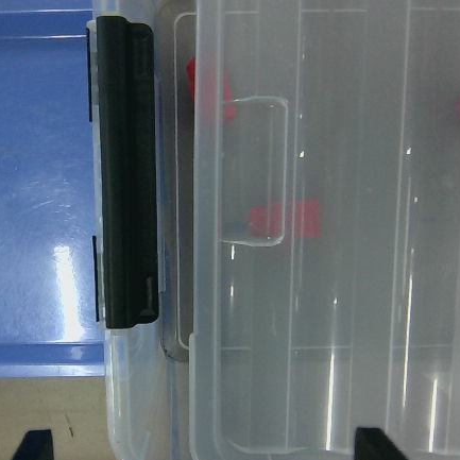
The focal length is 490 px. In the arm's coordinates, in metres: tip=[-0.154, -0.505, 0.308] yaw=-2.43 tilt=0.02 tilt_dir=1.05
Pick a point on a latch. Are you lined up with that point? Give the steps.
Latch: pixel (128, 170)
Spot straight below the gripper: (188, 281)
Gap right in the image ≈ -0.037 m
Gap up in the image ≈ 0.094 m
Image right, in the arm's axes = (cos(yaw), sin(yaw)) = (cos(-2.43), sin(-2.43)) = (-0.757, -0.653)
Image up, in the arm's axes = (-sin(yaw), cos(yaw)) = (0.653, -0.757)
Move = gap right × image right + gap up × image up = -0.037 × (-0.757, -0.653) + 0.094 × (0.653, -0.757) = (0.089, -0.047) m
Target = tip + move = (-0.154, -0.505) + (0.089, -0.047) = (-0.065, -0.552) m
Length of the move = √(0.089² + (-0.047)²) = 0.101 m
Lined up (within 0.02 m)? 0.101 ≥ 0.02, so no
